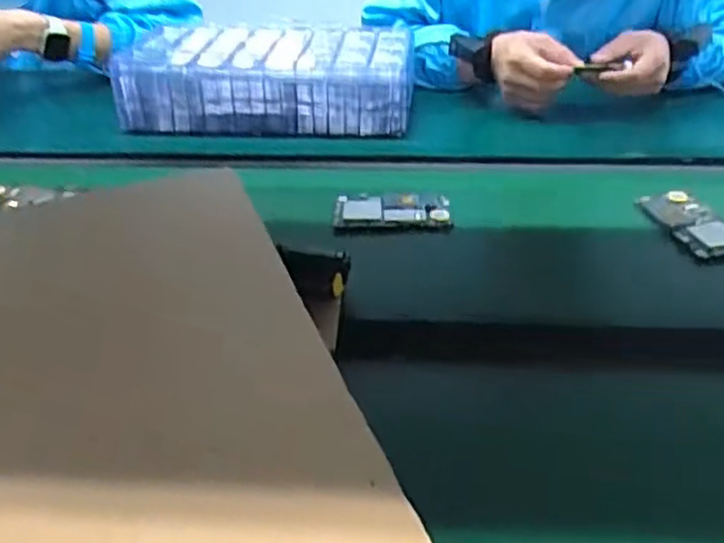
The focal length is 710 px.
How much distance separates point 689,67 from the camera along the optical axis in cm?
99.1

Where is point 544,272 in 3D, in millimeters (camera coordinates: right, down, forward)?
(190, 1, 736)

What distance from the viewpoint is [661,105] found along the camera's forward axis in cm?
105.8

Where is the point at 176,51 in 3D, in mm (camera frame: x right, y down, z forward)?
(-243, -288, 928)

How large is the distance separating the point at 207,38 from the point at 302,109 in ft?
0.639

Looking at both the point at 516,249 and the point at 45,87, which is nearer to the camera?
the point at 516,249

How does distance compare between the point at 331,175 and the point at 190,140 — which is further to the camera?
the point at 190,140

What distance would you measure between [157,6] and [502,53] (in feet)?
1.781

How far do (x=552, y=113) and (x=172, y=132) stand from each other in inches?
21.56

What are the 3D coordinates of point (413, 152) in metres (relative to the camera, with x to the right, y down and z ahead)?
(0.068, -0.157, 0.937)

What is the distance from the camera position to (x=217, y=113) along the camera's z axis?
2.958 ft

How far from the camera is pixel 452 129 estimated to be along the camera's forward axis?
3.202 ft

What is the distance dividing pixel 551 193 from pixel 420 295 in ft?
0.625

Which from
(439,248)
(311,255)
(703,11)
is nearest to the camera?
(311,255)

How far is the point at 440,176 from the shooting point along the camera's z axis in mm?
811

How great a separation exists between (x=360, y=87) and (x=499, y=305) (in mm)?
338

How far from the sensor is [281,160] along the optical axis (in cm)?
94.4

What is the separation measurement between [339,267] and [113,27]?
2.146 ft

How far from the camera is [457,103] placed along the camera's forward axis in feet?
3.451

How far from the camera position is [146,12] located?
3.559ft

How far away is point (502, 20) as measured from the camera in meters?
1.080

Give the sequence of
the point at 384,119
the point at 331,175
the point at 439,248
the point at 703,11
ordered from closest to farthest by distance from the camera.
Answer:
the point at 439,248 → the point at 331,175 → the point at 384,119 → the point at 703,11

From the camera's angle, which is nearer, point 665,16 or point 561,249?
point 561,249
